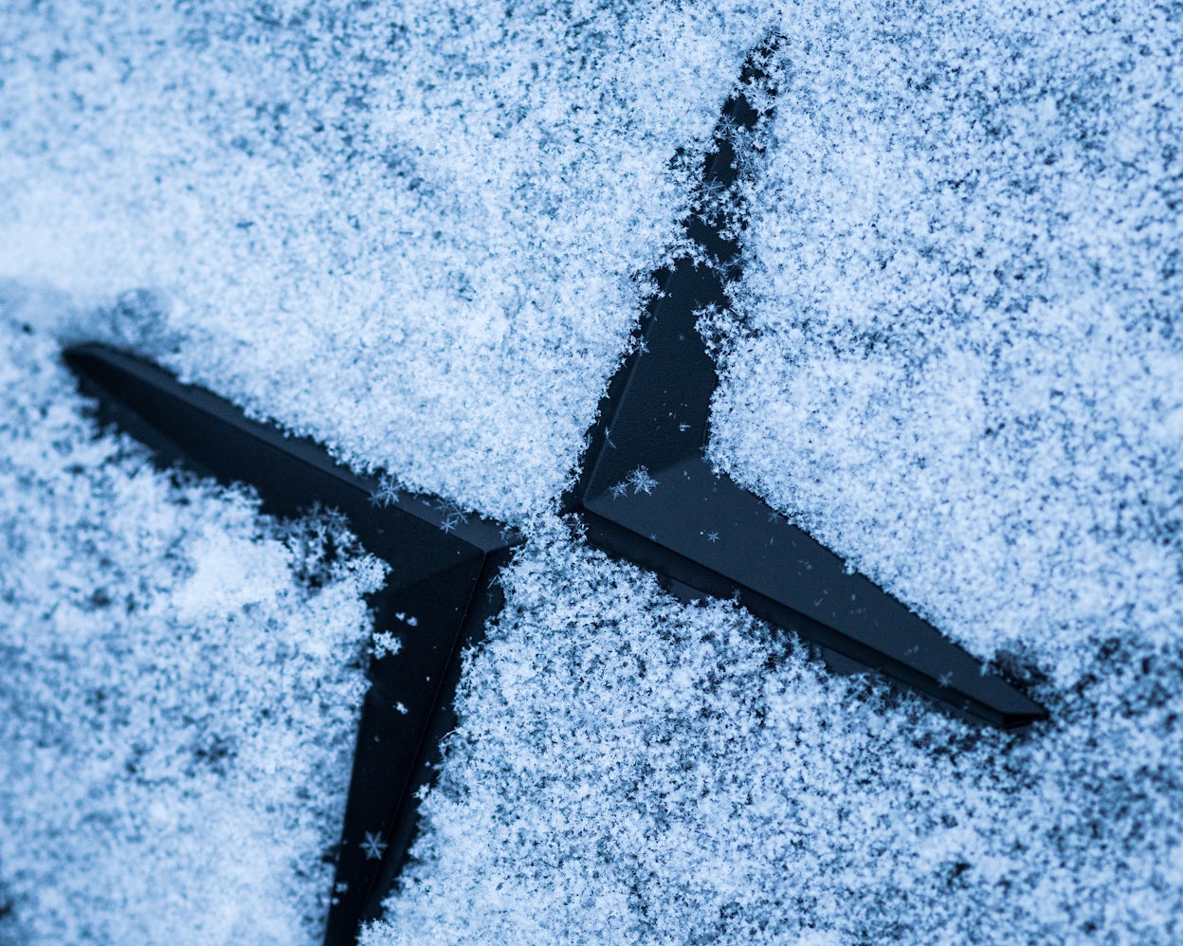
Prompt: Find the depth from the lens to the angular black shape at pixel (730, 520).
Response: About 2.1 inches

